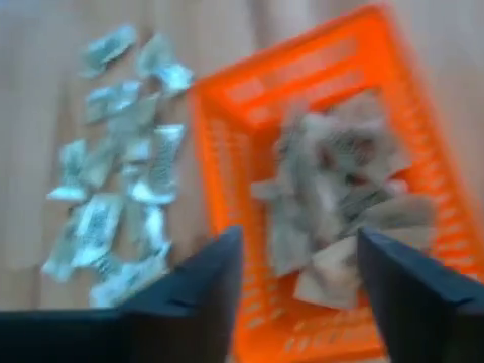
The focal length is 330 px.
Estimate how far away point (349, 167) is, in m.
0.19
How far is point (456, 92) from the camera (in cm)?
19.3
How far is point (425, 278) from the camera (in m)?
0.07
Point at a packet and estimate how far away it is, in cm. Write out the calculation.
Pixel: (100, 217)
Edge pixels: (88, 265), (105, 194)
Span in pixels = √((105 - 88)² + (265 - 194)²) = 73 px
True span ≈ 5.6 cm
Distance from the camera = focal length · true span / span in pixels = 330 · 5.6 / 73 = 25.3 cm
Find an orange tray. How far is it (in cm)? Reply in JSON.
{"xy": [344, 59], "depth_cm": 18.3}
